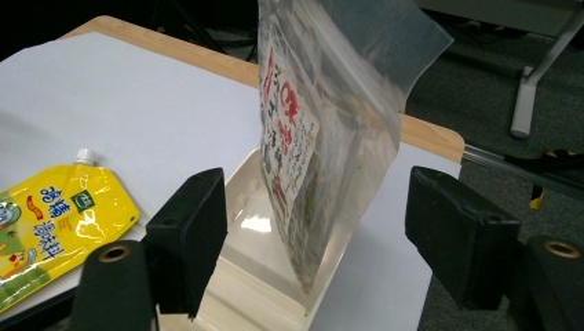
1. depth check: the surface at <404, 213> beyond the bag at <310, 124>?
yes
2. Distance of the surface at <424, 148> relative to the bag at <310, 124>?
Measured point to point, the bag at <310, 124> and the surface at <424, 148> are 32.5 centimeters apart.
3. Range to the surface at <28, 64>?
The surface at <28, 64> has a depth from the camera of 54.0 centimeters.
